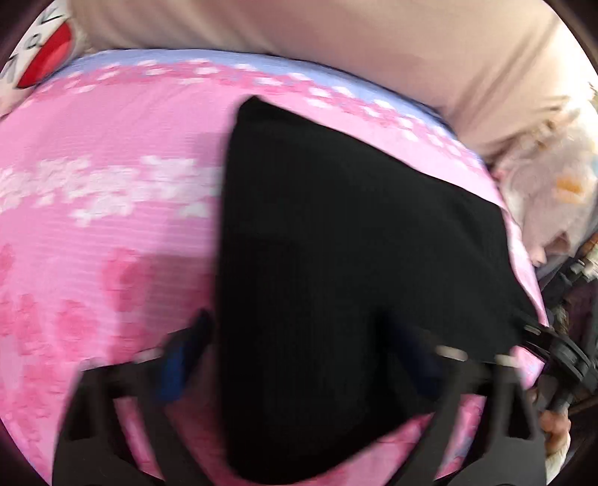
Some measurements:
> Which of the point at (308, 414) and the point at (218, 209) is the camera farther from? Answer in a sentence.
Of the point at (308, 414) and the point at (218, 209), the more distant from the viewpoint is the point at (218, 209).
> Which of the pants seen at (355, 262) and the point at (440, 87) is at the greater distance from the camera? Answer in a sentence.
For the pants seen at (355, 262) versus the point at (440, 87), the deeper object is the point at (440, 87).
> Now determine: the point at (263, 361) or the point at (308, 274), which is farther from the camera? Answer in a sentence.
Of the point at (263, 361) and the point at (308, 274), the one farther from the camera is the point at (308, 274).
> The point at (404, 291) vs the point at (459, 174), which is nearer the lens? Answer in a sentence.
In this photo, of the point at (404, 291) and the point at (459, 174), the one closer to the camera is the point at (404, 291).
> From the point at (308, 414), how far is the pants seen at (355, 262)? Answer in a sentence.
The pants seen at (355, 262) lies at a distance from the point at (308, 414) of about 8.2 cm.
